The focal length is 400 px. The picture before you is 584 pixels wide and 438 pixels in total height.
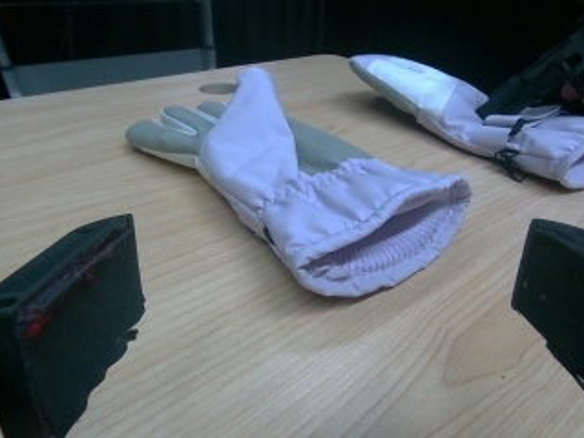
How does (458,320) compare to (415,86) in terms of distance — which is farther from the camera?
(415,86)

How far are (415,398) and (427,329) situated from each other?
0.115 ft

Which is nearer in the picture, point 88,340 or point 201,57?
point 88,340

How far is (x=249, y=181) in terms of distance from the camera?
8.37 inches

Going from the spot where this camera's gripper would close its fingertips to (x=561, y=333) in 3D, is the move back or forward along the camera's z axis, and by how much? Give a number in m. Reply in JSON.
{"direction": "back", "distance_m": 0.035}

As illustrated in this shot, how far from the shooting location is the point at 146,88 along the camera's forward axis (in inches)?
18.08

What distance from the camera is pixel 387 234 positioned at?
0.199m

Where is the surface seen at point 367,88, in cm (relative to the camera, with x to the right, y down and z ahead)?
(9.2, -15.9, 48.0)

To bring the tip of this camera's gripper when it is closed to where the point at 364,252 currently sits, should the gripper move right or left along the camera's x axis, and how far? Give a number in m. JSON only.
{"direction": "right", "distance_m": 0.025}

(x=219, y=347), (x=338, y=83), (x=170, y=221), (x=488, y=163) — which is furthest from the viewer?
(x=338, y=83)

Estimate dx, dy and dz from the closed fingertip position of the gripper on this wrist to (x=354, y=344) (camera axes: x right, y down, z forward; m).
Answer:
(0.016, 0.045, 0.049)

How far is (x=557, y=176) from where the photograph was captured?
0.268 m

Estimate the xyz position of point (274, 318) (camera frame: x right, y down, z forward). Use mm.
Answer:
(-8, 43, 172)

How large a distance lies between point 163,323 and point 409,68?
0.321 meters

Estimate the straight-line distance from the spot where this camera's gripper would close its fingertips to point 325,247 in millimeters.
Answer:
51

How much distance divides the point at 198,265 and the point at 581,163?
26.8 centimetres

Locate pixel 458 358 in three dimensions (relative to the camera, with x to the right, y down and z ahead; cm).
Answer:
(6.6, 5.5, 15.6)

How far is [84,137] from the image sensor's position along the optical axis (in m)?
0.333

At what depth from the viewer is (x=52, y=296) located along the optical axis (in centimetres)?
6.2

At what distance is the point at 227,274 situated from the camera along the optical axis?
19.5cm

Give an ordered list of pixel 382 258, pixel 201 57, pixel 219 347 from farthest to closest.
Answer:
pixel 201 57
pixel 382 258
pixel 219 347

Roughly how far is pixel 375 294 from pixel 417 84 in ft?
0.788

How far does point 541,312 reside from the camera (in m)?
0.083

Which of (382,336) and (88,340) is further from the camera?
(382,336)

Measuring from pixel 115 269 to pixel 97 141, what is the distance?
0.286 metres

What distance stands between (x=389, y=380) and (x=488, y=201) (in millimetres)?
162

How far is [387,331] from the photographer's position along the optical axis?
167 millimetres
